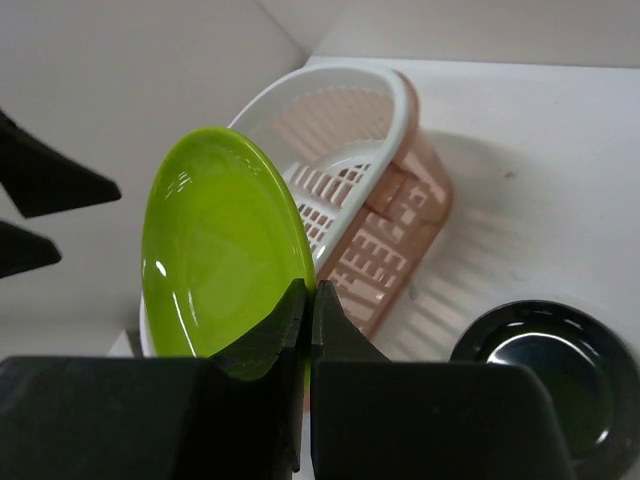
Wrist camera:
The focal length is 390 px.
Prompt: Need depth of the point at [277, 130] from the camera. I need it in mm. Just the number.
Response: 570

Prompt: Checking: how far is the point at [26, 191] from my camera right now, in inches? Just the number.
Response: 10.5

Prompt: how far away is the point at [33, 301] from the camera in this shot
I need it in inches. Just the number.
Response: 29.7

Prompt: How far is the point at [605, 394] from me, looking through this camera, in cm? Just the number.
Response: 29.3

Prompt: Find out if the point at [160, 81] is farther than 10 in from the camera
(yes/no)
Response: yes

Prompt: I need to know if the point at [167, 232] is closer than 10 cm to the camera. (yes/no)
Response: no

